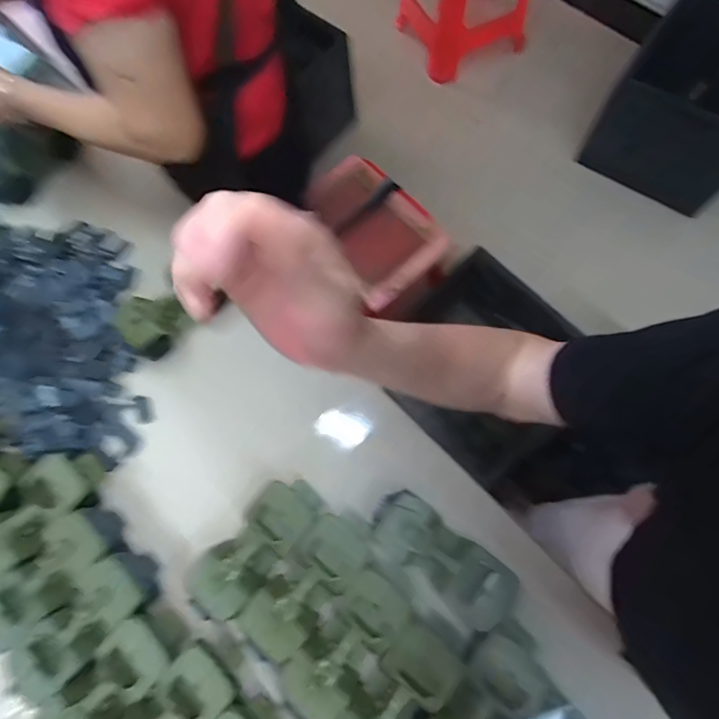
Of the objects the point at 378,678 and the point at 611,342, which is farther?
the point at 378,678

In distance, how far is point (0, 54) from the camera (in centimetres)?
60.6

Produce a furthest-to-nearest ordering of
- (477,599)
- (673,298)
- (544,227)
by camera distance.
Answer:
(544,227)
(673,298)
(477,599)

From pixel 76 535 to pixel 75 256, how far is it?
1.451 ft

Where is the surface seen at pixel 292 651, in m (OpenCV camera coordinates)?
(-0.078, 0.340, 0.515)

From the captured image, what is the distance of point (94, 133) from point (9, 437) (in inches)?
18.68

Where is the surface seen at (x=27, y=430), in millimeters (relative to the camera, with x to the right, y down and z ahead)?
(-494, 106, 659)

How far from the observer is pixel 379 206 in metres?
0.967

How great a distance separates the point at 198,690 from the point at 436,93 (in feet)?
6.360

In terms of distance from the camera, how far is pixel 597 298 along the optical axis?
4.321 feet

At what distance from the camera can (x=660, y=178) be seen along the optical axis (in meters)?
1.368

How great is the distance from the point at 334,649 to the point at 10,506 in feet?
1.555

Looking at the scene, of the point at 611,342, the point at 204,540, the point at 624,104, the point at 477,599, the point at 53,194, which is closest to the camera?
the point at 611,342

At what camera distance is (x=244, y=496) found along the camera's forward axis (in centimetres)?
64.8

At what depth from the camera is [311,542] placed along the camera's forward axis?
21.85 inches

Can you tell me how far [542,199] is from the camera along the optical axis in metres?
1.557

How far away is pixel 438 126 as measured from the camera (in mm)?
1856

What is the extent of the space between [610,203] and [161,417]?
1510 mm

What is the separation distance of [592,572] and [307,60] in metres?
1.502

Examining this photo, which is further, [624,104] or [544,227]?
[544,227]

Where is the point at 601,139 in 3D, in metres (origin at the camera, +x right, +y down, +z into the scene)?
(0.735, -0.668, 1.343)

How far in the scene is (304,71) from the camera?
4.498 feet

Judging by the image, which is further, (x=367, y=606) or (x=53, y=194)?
(x=53, y=194)
